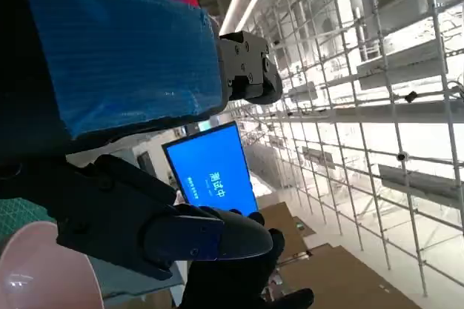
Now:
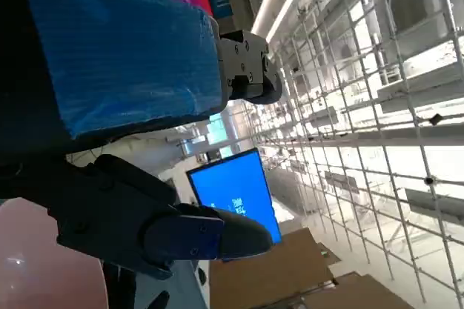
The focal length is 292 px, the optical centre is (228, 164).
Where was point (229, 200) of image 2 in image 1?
[206, 174]
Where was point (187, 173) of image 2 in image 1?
[163, 146]
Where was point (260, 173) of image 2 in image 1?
[239, 148]
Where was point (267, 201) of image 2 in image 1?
[246, 176]
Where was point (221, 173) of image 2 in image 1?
[199, 147]
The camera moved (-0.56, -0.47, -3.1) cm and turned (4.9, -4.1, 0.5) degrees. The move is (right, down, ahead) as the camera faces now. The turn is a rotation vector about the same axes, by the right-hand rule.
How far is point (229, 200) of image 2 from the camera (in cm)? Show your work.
Same point in image 1: (206, 174)
Lens distortion: small
Corrected for the turn = (206, 174) rotated by (-4.9, 4.1, -0.5) degrees = (227, 199)
Parallax in x = 227 - 229 = -2 px, too small to triangulate
Depth by eye: about 146.6 cm
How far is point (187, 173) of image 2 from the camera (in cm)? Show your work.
Same point in image 1: (163, 146)
Lens distortion: small
Corrected for the turn = (163, 146) rotated by (-4.9, 4.1, -0.5) degrees = (185, 172)
Parallax in x = 185 - 187 = -2 px, too small to triangulate
Depth by eye: about 139.4 cm
